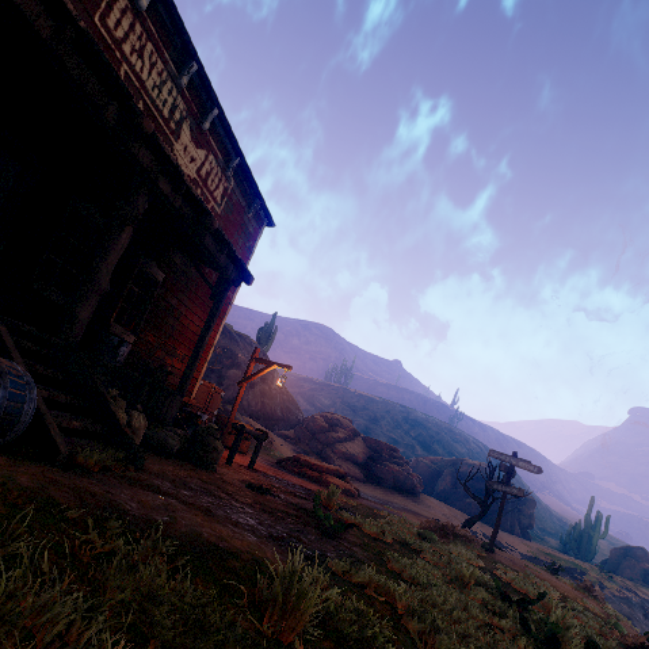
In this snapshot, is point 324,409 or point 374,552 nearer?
point 374,552

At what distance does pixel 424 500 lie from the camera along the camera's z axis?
27568 mm

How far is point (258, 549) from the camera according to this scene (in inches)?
123

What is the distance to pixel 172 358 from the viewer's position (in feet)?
35.7

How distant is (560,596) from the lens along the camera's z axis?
1007 cm

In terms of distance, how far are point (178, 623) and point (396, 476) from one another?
27212mm

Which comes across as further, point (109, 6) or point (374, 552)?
point (109, 6)

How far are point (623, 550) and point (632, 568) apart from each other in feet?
6.54

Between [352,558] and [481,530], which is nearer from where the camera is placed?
[352,558]

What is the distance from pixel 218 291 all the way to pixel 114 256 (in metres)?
3.20

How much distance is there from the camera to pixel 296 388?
222ft

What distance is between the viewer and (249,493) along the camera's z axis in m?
6.06

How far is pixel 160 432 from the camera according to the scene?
6840mm

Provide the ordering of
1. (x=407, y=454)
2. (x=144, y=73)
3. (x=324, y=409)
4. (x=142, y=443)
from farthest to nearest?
(x=324, y=409), (x=407, y=454), (x=144, y=73), (x=142, y=443)

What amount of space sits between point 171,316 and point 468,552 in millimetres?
9162

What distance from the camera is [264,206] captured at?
13183 millimetres

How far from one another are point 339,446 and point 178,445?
2192 centimetres

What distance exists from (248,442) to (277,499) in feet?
27.2

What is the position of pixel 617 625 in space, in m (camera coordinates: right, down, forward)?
(6.10, 6.32, 9.02)

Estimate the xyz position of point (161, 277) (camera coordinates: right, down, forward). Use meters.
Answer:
(-3.68, -1.04, 9.64)

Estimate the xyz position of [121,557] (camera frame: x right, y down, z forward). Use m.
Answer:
(-0.88, 1.01, 1.74)

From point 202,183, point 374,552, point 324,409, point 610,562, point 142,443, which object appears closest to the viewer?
point 374,552

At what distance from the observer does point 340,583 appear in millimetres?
3379
